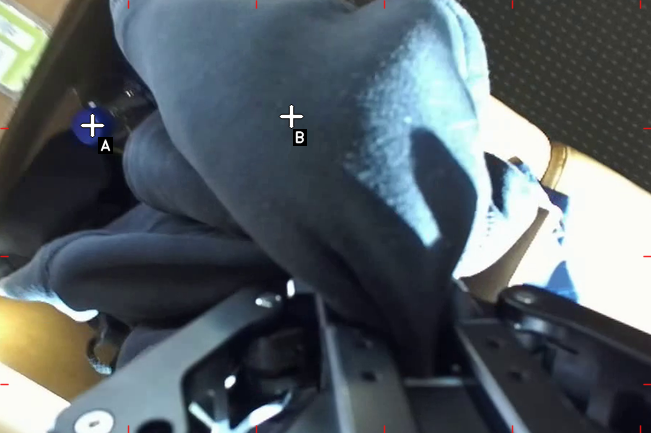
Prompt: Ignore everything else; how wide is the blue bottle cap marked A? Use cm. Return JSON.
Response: {"result_cm": 3.4}

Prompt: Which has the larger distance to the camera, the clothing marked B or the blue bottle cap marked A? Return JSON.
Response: {"result": "blue bottle cap"}

